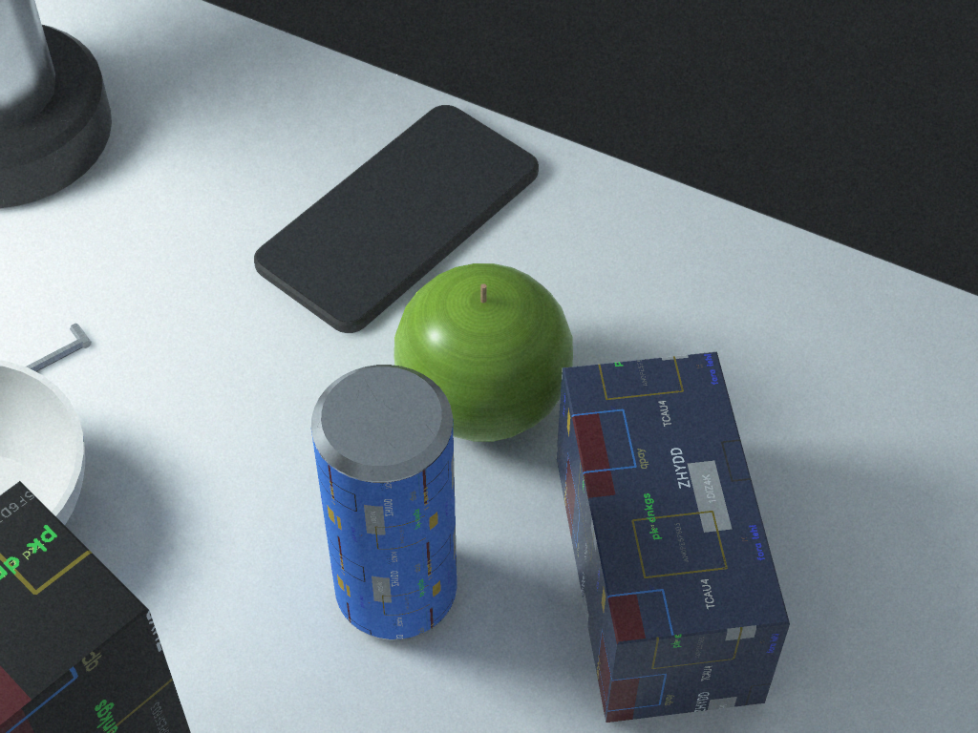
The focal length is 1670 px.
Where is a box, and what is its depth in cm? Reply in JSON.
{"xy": [667, 538], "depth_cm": 66.1}
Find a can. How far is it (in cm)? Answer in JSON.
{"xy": [388, 498], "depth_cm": 61.8}
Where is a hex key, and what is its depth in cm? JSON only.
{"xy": [63, 350], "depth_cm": 80.0}
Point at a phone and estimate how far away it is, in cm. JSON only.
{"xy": [395, 218], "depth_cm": 84.6}
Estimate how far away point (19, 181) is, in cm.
84.3
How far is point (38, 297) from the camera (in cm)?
82.5
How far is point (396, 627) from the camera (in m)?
0.700
